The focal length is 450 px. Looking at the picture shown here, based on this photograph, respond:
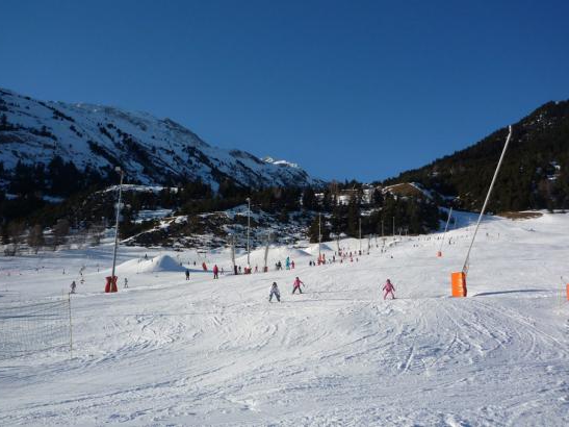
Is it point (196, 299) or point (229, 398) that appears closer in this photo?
point (229, 398)

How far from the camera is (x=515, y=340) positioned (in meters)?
12.4

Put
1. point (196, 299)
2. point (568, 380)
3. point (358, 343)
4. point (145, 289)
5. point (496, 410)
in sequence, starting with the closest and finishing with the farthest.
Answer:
point (496, 410) < point (568, 380) < point (358, 343) < point (196, 299) < point (145, 289)

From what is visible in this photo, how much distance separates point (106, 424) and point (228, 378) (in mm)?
3268

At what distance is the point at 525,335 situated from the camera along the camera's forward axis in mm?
12877

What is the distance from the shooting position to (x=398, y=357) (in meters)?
10.7

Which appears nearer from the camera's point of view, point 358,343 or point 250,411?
point 250,411

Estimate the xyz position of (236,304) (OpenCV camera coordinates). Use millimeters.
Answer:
(-2279, 4338, 21547)

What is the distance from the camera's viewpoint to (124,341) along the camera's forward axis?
561 inches

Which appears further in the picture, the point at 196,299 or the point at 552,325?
the point at 196,299

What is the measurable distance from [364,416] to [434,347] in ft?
19.9

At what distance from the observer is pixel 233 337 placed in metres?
14.2

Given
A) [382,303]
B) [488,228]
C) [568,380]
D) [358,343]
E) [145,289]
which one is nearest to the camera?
[568,380]

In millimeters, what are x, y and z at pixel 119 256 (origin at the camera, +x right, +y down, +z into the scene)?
(-26103, 6839, 71067)

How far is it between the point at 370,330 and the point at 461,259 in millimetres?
28013

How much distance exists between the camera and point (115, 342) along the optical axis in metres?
14.2

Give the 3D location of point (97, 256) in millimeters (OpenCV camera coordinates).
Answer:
(-28543, 6607, 68575)

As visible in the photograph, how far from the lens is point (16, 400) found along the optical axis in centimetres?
794

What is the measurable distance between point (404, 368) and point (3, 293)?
31.4m

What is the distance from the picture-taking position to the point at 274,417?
6.39 metres

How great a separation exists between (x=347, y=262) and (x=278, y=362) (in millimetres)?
30616

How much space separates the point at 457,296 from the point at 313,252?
45178 millimetres

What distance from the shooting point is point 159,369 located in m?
10.6
